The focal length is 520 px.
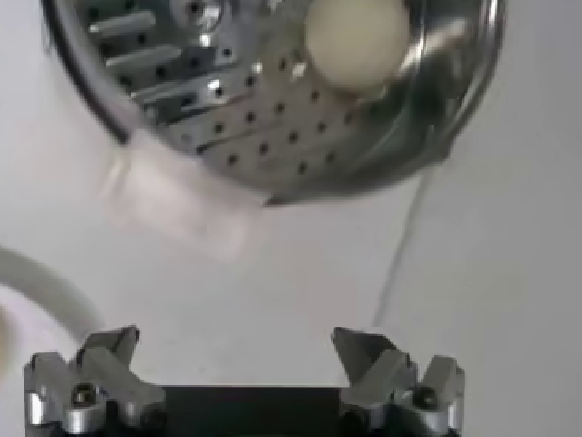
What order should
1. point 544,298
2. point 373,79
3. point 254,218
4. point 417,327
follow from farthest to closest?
point 544,298 > point 417,327 > point 254,218 > point 373,79

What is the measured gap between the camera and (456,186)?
59.9 centimetres

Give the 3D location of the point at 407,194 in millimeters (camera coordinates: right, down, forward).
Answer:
(121, -25, 576)

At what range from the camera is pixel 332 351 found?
20.84 inches

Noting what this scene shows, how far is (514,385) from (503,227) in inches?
6.99

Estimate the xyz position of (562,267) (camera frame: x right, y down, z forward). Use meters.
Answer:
(0.315, 0.058, 0.662)

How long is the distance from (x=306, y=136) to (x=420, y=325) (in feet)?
0.941

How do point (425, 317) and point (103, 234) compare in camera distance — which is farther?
point (425, 317)

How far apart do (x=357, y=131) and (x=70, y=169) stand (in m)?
0.241

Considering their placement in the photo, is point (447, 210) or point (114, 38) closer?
point (114, 38)

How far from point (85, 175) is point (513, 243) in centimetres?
47.4

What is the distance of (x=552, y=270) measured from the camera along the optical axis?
656mm

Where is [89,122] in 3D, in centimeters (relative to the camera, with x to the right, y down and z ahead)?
(-17.8, -8.5, 43.2)

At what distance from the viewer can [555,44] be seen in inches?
26.85

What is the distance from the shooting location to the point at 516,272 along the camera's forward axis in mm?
630

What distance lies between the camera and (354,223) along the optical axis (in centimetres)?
54.6

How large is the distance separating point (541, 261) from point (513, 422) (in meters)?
0.185

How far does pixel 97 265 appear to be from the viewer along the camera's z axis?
0.431 meters

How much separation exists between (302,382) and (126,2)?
0.376 meters

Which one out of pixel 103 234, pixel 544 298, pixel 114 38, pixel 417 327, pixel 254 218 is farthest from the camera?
pixel 544 298

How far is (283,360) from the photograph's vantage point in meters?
0.505

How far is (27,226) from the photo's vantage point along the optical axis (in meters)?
0.406

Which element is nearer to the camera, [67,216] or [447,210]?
[67,216]
